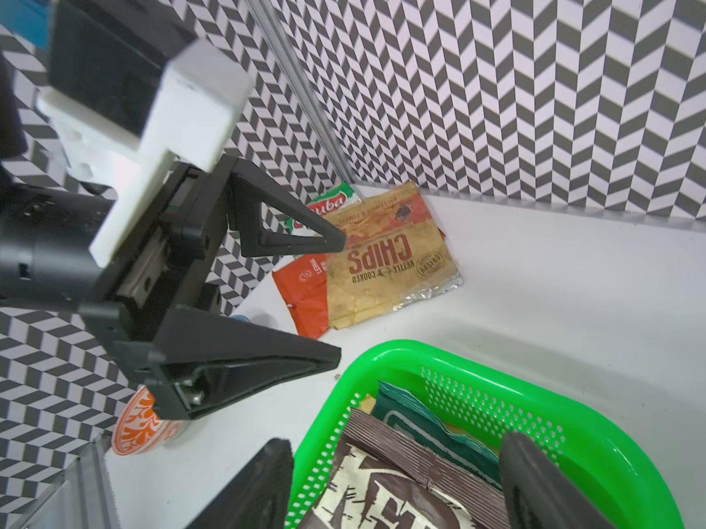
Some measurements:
Query: How far is the orange bag located at (306, 293) from my fingertips?
A) 9.6 cm
B) 44.8 cm
C) 20.7 cm
Result: B) 44.8 cm
Query: If we only count the gripper's forward direction, how far is the tan CHIPS bag located at (389, 266) from the fingertips?
A) 64.8 cm
B) 37.9 cm
Result: B) 37.9 cm
